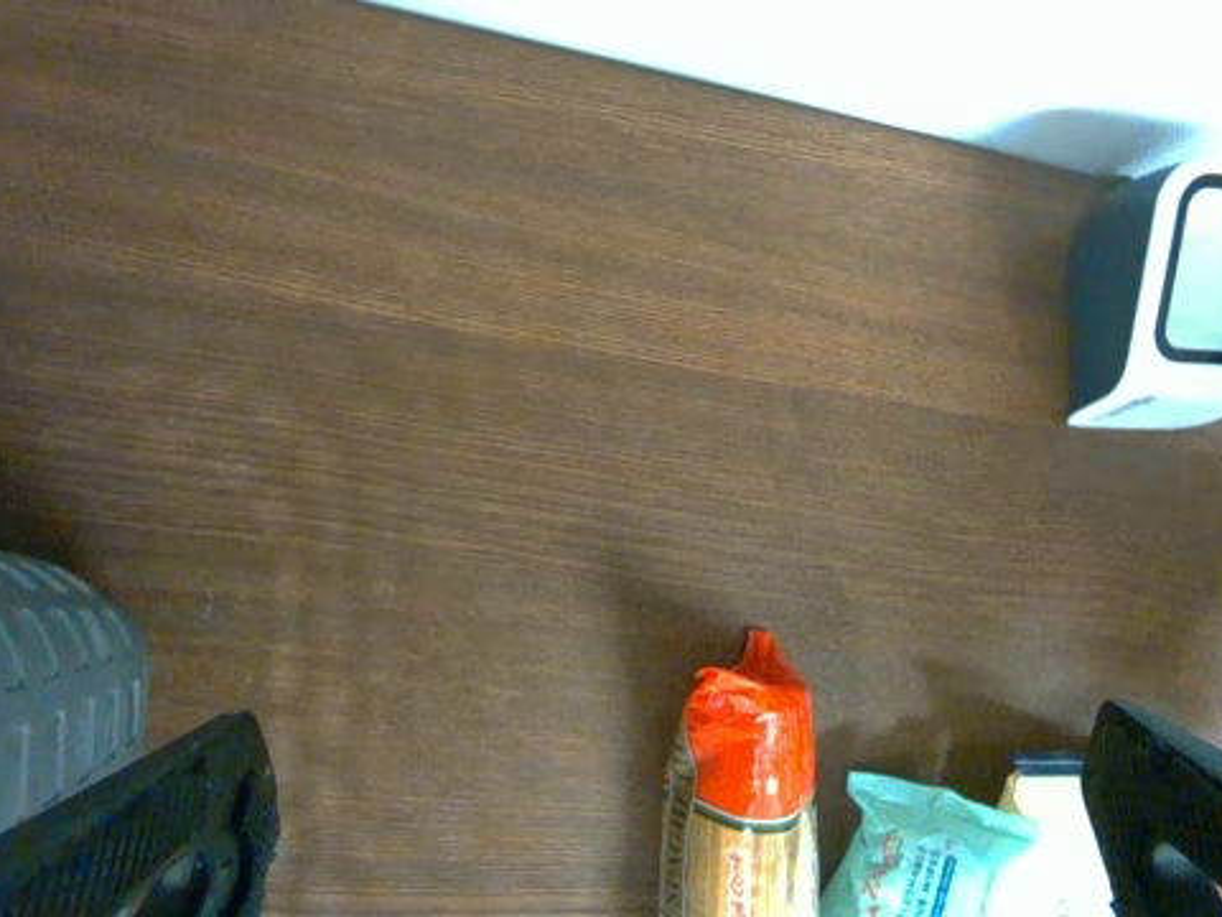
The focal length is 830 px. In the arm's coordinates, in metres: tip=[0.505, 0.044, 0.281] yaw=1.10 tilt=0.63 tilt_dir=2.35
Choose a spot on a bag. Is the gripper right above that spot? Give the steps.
Bag: at (742, 775)
Going straight down, the gripper lands at: (540, 618)
Offset right in the image ≈ 0.078 m
Offset up in the image ≈ -0.059 m
Image right, in the arm's axes = (cos(yaw), sin(yaw)) = (cos(1.10), sin(1.10)) = (0.454, 0.891)
Image up, in the arm's axes = (-sin(yaw), cos(yaw)) = (-0.891, 0.454)
Move = offset right * image right + offset up * image up = 0.078 * (0.454, 0.891) + (-0.059) * (-0.891, 0.454) = (0.088, 0.043) m
Goal = tip + move = (0.505, 0.044) + (0.088, 0.043) = (0.593, 0.087) m
Length of the move = sqrt(0.088^2 + 0.043^2) = 0.098 m
Lined up (within 0.02 m)? 0.098 >= 0.02, so no
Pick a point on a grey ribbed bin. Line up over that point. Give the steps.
Grey ribbed bin: at (6, 653)
Going straight down, the gripper lands at: (540, 618)
Offset right in the image ≈ -0.156 m
Offset up in the image ≈ -0.003 m
Image right, in the arm's axes = (cos(yaw), sin(yaw)) = (cos(1.10), sin(1.10)) = (0.454, 0.891)
Image up, in the arm's axes = (-sin(yaw), cos(yaw)) = (-0.891, 0.454)
Move = offset right * image right + offset up * image up = -0.156 * (0.454, 0.891) + (-0.003) * (-0.891, 0.454) = (-0.068, -0.140) m
Goal = tip + move = (0.505, 0.044) + (-0.068, -0.140) = (0.437, -0.096) m
Length of the move = sqrt((-0.068)^2 + (-0.140)^2) = 0.156 m
Lined up to begin with (within 0.02 m)? 0.156 >= 0.02, so no
